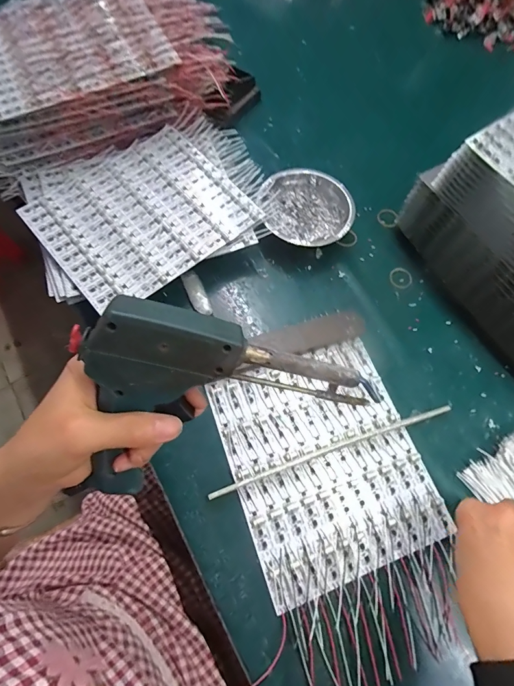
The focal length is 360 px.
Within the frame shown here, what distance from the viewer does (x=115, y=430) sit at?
213 mm

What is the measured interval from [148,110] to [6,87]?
155 mm

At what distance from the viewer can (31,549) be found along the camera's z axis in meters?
0.443

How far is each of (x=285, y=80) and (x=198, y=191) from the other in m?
0.327

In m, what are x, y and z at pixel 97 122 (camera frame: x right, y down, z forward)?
(-0.206, -0.285, 0.469)

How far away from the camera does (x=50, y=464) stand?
213 mm

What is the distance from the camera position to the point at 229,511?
0.360 meters

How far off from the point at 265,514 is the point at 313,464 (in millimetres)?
71

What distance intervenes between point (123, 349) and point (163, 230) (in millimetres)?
273

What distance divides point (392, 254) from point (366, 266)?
0.047 metres

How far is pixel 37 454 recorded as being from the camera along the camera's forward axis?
0.214 metres

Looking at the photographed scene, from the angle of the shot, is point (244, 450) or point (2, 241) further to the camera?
point (2, 241)

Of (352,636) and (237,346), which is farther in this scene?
(352,636)

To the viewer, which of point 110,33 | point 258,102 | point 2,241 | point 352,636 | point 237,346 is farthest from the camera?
point 2,241

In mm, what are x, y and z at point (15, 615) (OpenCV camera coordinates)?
(-158, 178, 237)

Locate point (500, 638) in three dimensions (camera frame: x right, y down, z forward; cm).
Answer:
(15.3, 18.6, 22.8)

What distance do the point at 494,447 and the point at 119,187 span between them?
54.2 centimetres

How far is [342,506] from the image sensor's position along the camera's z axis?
0.372m

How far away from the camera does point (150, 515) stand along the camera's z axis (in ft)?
1.519

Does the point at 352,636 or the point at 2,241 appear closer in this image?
the point at 352,636

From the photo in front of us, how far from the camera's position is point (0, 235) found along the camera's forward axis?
3.544ft

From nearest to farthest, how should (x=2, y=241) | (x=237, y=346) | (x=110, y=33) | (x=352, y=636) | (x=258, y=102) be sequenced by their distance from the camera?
1. (x=237, y=346)
2. (x=352, y=636)
3. (x=110, y=33)
4. (x=258, y=102)
5. (x=2, y=241)

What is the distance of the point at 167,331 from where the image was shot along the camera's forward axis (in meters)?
0.201
